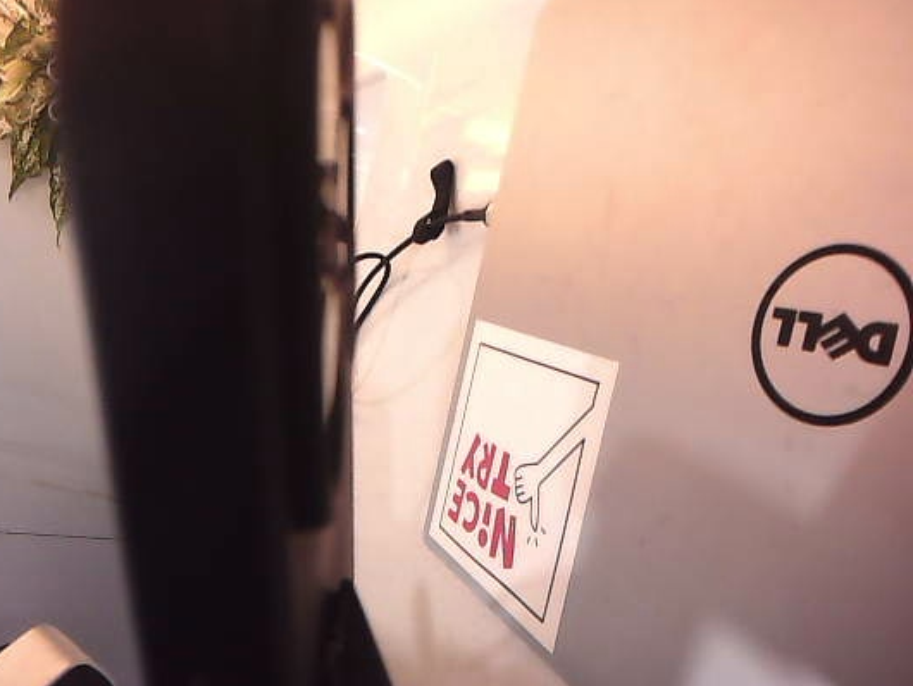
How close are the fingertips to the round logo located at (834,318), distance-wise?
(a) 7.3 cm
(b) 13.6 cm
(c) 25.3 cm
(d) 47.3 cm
(b)

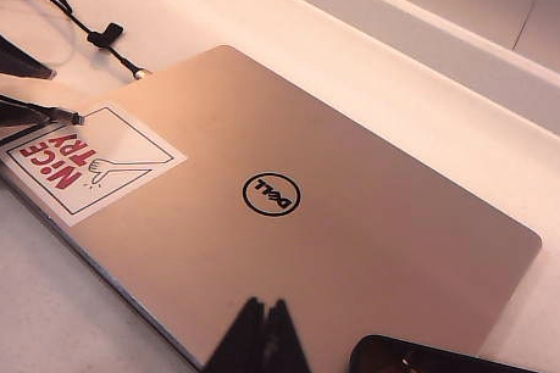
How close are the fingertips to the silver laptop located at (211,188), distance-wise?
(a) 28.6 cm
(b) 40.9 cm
(a)

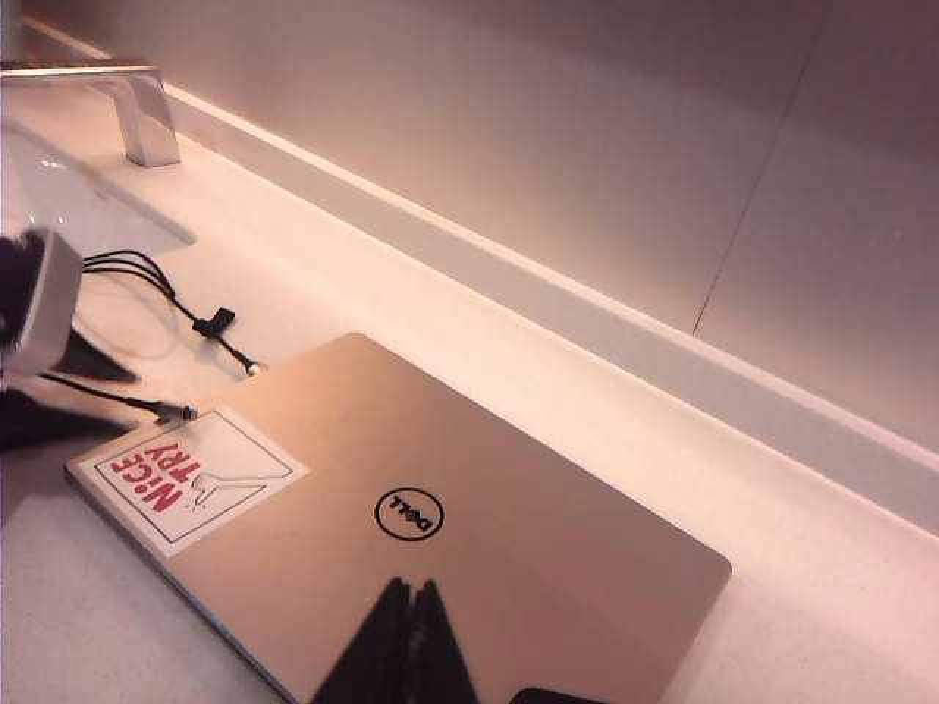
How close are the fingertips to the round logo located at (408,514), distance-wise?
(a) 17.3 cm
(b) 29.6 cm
(b)

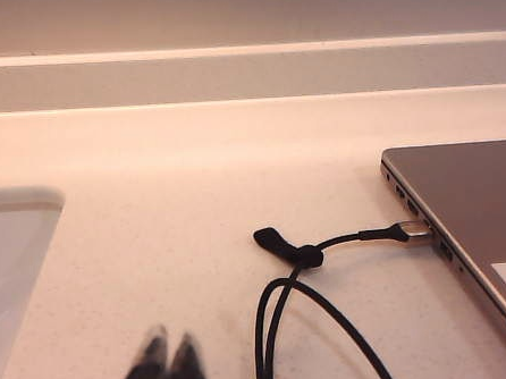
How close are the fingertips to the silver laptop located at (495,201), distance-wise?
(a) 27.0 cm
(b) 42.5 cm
(a)

